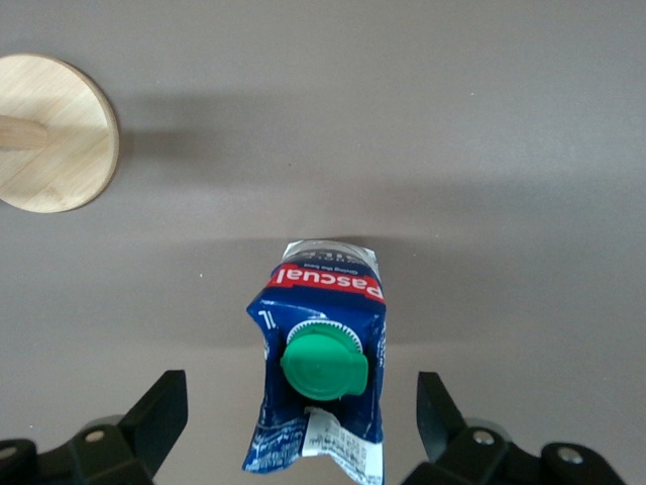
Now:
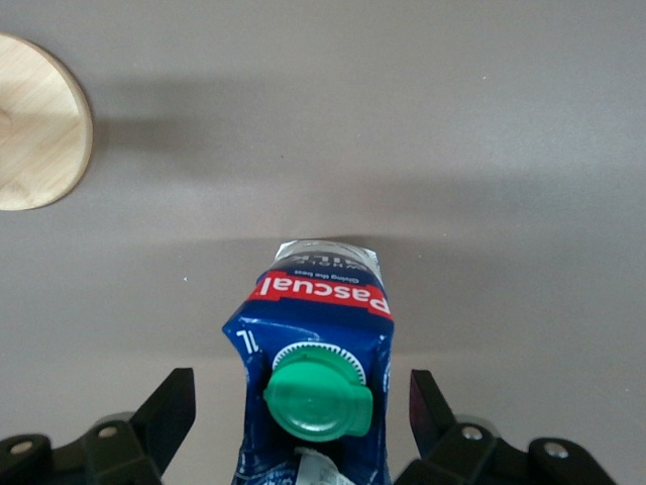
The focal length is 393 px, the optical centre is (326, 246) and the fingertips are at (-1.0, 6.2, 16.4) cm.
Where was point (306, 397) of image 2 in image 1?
[315, 364]
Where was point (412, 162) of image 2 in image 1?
[407, 169]
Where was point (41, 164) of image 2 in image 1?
[74, 171]
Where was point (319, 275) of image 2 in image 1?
[324, 267]
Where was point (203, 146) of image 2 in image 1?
[218, 155]
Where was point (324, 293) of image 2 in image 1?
[329, 282]
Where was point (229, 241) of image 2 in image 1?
[241, 241]
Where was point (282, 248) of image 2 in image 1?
[289, 247]
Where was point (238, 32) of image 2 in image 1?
[250, 52]
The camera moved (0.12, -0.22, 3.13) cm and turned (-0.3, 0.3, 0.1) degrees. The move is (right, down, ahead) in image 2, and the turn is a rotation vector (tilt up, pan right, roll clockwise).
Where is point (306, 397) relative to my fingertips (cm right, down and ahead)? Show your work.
Match in image 1: (315, 364)
Lens distortion: small
Without the rotation = (315, 364) rotated by (0.3, -0.3, -0.1) degrees = (313, 362)
Disparity in y = 362 - 397 = -35 px
Pixels from centre = 362 - 246 = 116 px
Depth = (focal length × move down - pixels from centre × move ahead) / disparity = (393 × (-0.22) - 116 × 3.13) / (-35) = (-86.46 - 363.08) / (-35) = -449.54 / (-35) = 12.8 cm
Right of the camera = (x - centre x) × depth / focal length = (306 - 326) × 12.8 / 393 = -0.7 cm
Down from the camera = (y - centre y) × depth / focal length = (397 - 246) × 12.8 / 393 = 4.9 cm
Offset = (right, down, depth) - fingertips = (-0.7, 4.9, 12.8) - (-1.0, 6.2, 16.4) = (0.3, -1.3, -3.6) cm
Would closing now pinch that exact spot? maybe
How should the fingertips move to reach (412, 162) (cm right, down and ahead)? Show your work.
Match in image 1: (407, 169)
Lens distortion: small
Without the rotation = (407, 169) rotated by (0.3, -0.3, -0.1) degrees = (405, 167)
Disparity in x = 405 - 412 = -7 px, too small to triangulate
Depth ≈ 30.0 cm
Right of the camera = (x - centre x) × depth / focal length = (412 - 326) × 30.0 / 393 = 6.6 cm
Down from the camera = (y - centre y) × depth / focal length = (162 - 246) × 30.0 / 393 = -6.4 cm
Offset = (right, down, depth) - fingertips = (6.6, -6.4, 30.0) - (-1.0, 6.2, 16.4) = (7.6, -12.6, 13.6) cm
Would closing now pinch that exact spot? no
